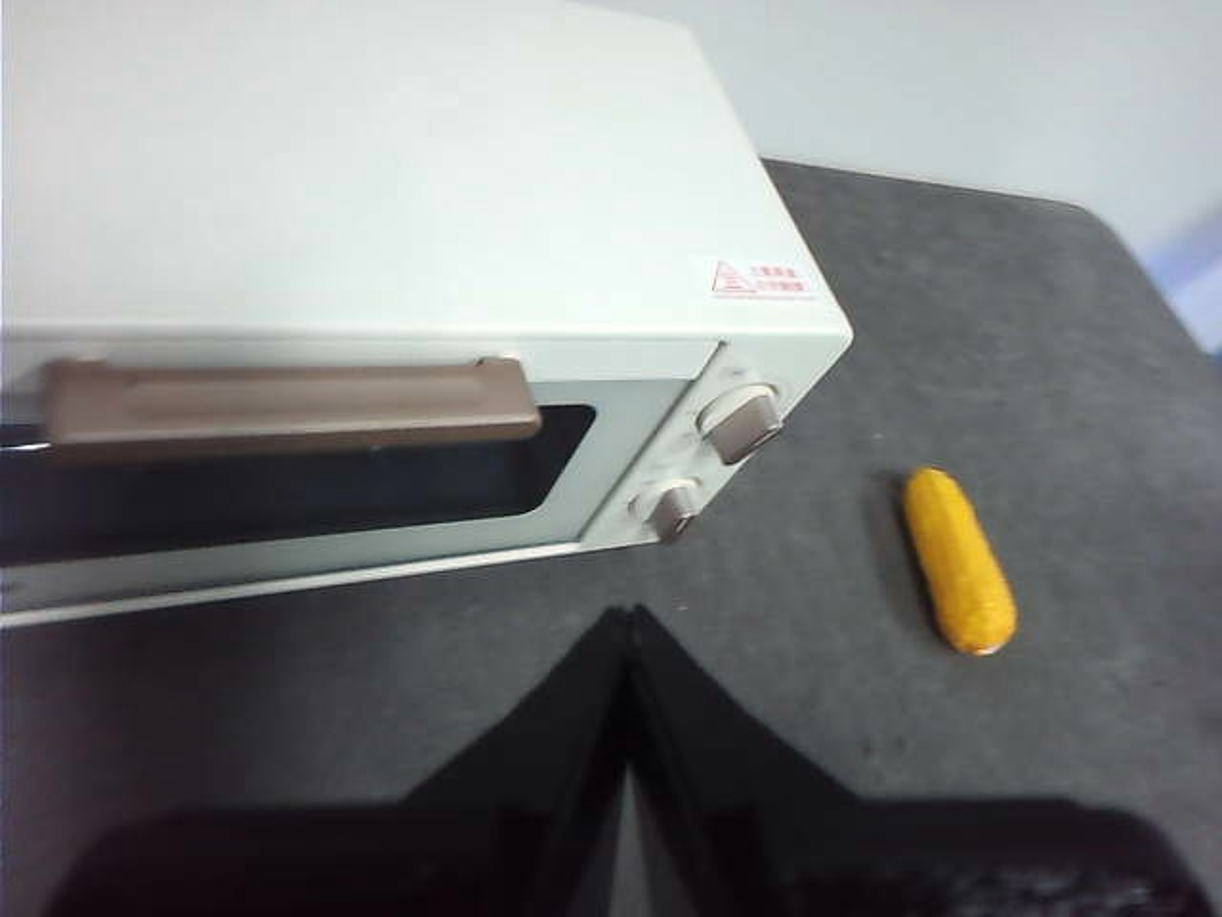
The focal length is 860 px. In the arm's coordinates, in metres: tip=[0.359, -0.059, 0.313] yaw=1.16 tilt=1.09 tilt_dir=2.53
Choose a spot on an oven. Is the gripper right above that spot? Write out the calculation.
Oven: pixel (380, 285)
Spot straight below the gripper: below the picture
Gap right in the picture: about -0.052 m
Gap up in the picture: about 0.161 m
Picture right, in the arm's axes = (cos(yaw), sin(yaw)) = (cos(1.16), sin(1.16)) = (0.399, 0.917)
Picture up, in the arm's axes = (-sin(yaw), cos(yaw)) = (-0.917, 0.399)
Move = gap right * picture right + gap up * picture up = -0.052 * (0.399, 0.917) + 0.161 * (-0.917, 0.399) = (-0.168, 0.017) m
Target = tip + move = (0.359, -0.059) + (-0.168, 0.017) = (0.191, -0.042) m
Distance to move = sqrt((-0.168)^2 + 0.017^2) = 0.169 m
Lined up (within 0.02 m)? 0.169 >= 0.02, so no
